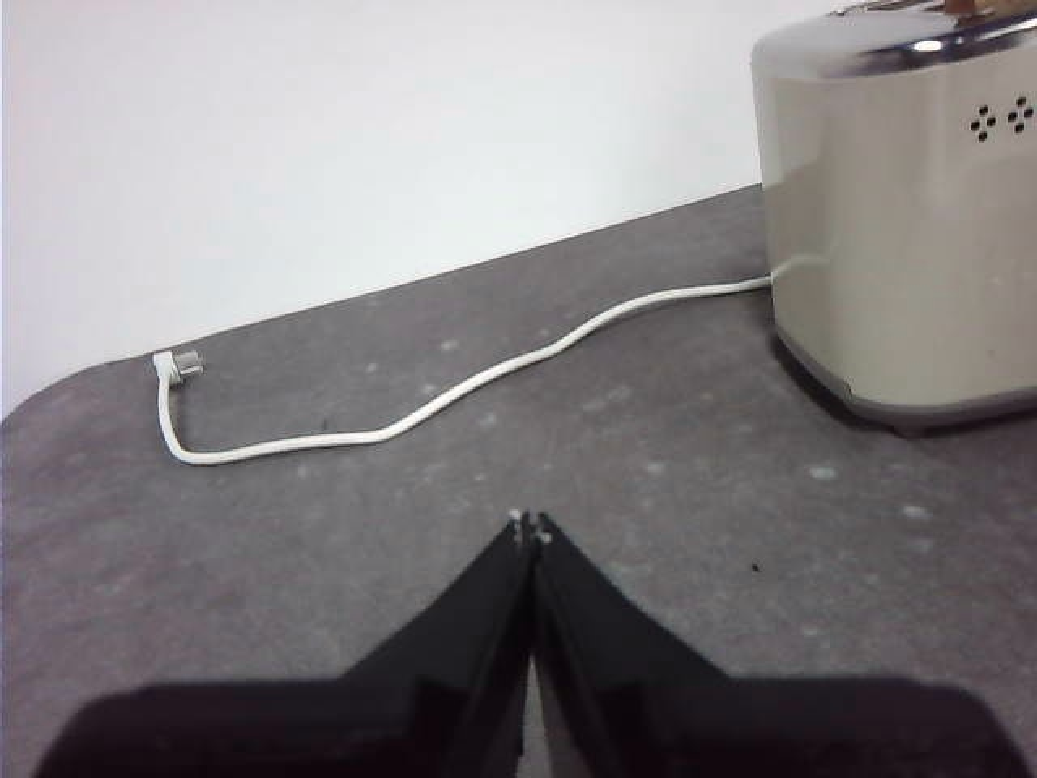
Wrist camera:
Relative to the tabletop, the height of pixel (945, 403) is 31 millimetres.
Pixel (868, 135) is 153 millimetres above the tabletop.
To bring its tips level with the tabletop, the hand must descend 150 millimetres.
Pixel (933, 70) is 174 millimetres above the tabletop.
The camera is 235 millimetres above the tabletop.
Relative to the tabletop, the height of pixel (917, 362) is 53 millimetres.
